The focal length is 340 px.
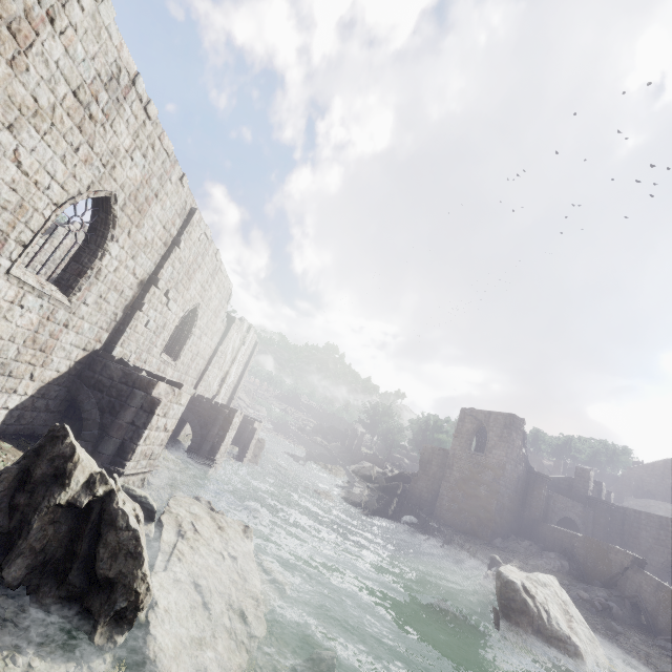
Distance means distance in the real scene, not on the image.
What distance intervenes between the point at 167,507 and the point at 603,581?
26880 mm

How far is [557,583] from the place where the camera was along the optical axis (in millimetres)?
17000

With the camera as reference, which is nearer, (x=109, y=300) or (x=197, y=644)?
(x=197, y=644)

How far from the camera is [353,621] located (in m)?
12.1

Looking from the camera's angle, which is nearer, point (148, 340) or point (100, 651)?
point (100, 651)

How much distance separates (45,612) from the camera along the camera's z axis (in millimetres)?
5574

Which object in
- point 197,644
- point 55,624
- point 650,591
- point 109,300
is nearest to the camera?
point 55,624

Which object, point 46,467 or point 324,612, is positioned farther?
point 324,612

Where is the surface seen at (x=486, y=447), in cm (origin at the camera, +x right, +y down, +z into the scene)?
(1432, 1063, 3194)

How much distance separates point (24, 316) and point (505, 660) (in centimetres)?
2007

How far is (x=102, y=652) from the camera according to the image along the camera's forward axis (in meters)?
5.60

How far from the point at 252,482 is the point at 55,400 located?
50.9 ft

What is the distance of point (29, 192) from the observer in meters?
7.48

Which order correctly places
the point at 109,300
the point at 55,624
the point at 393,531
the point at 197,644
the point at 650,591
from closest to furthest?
the point at 55,624 → the point at 197,644 → the point at 109,300 → the point at 650,591 → the point at 393,531

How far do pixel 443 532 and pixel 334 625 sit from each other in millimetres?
22593

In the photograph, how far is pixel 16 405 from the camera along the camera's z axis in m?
9.17

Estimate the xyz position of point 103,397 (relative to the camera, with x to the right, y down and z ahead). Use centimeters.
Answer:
(-752, 199, 1087)

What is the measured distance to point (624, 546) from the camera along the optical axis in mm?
29500

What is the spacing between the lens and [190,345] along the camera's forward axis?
1845 centimetres

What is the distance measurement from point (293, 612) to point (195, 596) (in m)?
4.34

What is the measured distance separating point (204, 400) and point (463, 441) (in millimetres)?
26030

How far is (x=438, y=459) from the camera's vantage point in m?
37.1

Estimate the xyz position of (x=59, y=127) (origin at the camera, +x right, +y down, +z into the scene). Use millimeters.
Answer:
(-6176, -4652, 7500)
